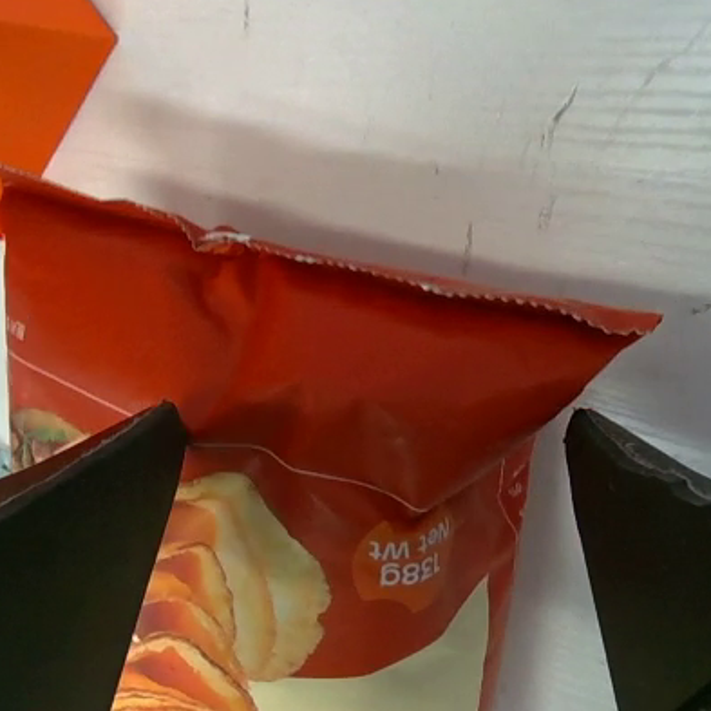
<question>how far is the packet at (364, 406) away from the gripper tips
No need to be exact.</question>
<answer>That's about 6 millimeters.</answer>
